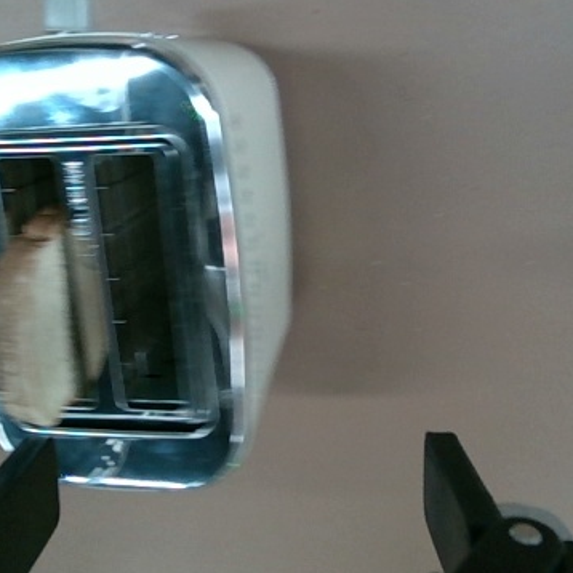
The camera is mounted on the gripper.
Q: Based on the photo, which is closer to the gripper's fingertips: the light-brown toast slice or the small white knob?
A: light-brown toast slice
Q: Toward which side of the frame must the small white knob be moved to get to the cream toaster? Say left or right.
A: right
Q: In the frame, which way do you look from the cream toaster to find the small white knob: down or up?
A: up
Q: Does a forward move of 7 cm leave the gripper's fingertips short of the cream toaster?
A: yes
